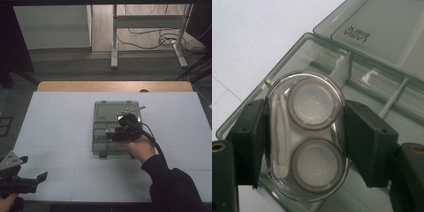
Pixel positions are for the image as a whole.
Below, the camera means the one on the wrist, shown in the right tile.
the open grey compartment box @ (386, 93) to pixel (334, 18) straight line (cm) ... 11.1
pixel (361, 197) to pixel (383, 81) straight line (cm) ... 10.8
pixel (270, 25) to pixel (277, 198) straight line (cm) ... 21.4
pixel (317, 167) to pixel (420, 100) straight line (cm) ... 14.4
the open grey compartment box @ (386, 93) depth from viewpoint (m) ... 0.195
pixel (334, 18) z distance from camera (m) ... 0.235
